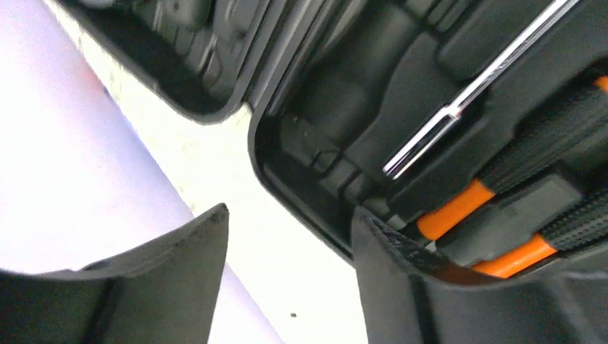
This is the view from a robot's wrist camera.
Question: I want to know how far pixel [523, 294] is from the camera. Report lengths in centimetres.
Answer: approx. 3.3 cm

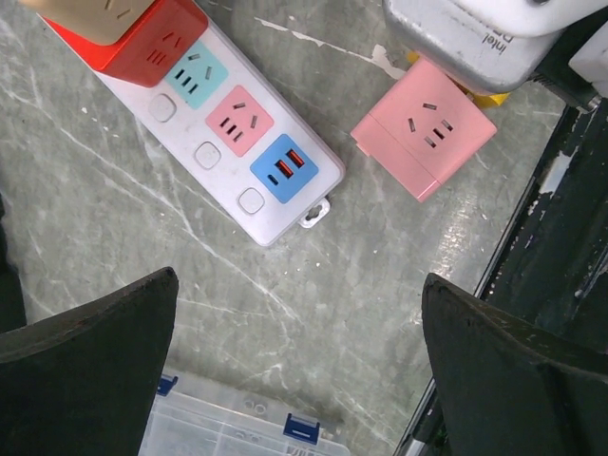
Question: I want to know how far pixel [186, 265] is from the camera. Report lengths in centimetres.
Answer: approx. 32.8 cm

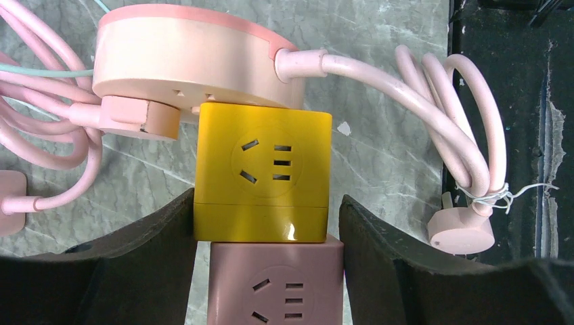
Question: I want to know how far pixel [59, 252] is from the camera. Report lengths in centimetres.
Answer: approx. 19.8 cm

